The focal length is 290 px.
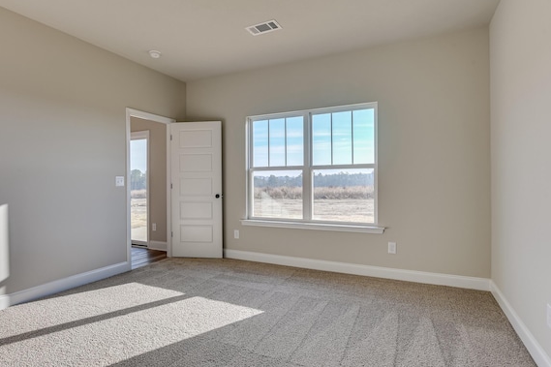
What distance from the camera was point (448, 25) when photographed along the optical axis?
3.16 m

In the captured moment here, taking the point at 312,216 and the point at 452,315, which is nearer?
the point at 452,315

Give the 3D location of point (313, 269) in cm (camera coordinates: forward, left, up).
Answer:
(396, -50, -115)

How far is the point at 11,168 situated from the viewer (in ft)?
8.89

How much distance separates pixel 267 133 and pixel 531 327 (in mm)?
3402

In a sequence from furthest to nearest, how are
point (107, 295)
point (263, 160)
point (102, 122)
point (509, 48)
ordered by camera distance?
point (263, 160), point (102, 122), point (107, 295), point (509, 48)

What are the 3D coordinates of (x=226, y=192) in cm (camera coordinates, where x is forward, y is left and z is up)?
(458, 78, -13)

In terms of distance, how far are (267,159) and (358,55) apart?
1.81 meters

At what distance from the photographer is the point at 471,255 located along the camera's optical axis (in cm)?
327

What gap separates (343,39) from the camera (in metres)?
3.43

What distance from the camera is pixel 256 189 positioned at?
4472 millimetres

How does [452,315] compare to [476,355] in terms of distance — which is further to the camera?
[452,315]

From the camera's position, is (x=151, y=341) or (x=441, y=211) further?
(x=441, y=211)

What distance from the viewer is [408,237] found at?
352cm

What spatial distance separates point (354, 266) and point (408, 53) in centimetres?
263

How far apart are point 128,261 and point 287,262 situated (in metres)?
2.16

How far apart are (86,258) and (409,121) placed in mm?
4104

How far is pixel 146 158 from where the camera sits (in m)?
5.45

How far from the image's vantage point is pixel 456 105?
328 cm

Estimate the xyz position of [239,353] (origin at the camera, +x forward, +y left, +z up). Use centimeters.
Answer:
(201, 25, -117)

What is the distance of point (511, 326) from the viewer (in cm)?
243

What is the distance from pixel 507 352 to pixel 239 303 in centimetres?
207

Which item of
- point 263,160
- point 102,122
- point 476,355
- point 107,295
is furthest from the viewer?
point 263,160
